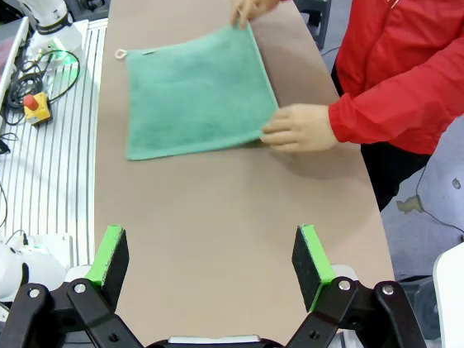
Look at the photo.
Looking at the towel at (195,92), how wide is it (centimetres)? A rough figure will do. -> Probably around 35 centimetres.
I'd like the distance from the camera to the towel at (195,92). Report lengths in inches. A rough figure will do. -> 28 inches from the camera.
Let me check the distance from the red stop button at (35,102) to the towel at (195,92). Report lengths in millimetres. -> The distance is about 489 millimetres.
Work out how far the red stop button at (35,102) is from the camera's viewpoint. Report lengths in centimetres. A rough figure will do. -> Roughly 79 centimetres.
